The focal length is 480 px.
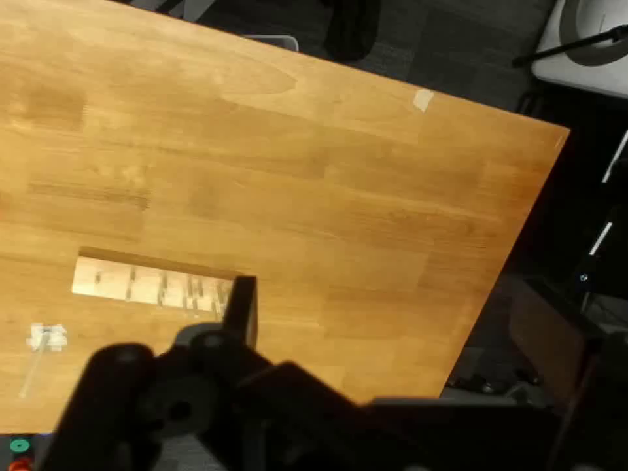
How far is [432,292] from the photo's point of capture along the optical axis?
0.78 meters

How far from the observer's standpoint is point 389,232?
706 mm

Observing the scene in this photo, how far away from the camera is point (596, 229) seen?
5.293 ft

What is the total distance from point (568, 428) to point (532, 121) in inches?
27.43

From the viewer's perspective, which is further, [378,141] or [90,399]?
[378,141]

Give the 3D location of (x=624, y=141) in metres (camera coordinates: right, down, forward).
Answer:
(0.974, -0.295, 1.554)

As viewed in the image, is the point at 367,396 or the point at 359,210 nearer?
the point at 359,210

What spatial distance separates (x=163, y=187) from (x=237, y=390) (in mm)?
522

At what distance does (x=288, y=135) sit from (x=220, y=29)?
849mm

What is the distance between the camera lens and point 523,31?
1.55 metres

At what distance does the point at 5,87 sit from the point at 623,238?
1.73 m

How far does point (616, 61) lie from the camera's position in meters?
1.29

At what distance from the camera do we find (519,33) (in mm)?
1547

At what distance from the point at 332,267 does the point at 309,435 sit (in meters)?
0.62

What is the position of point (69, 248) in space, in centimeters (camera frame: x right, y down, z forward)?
(-30.1, 1.7, 57.9)

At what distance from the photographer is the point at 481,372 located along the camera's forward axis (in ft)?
6.97

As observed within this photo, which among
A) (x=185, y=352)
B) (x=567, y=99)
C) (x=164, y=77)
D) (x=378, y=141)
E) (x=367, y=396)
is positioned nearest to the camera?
(x=185, y=352)

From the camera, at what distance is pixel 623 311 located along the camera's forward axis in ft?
7.02

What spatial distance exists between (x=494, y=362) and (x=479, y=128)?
1.71m

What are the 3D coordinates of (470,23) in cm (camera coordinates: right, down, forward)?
(47.6, -64.6, 148.9)

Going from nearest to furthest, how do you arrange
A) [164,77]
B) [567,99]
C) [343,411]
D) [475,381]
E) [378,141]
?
[343,411]
[164,77]
[378,141]
[567,99]
[475,381]

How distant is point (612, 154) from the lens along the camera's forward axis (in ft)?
5.21

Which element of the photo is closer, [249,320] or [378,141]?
[249,320]
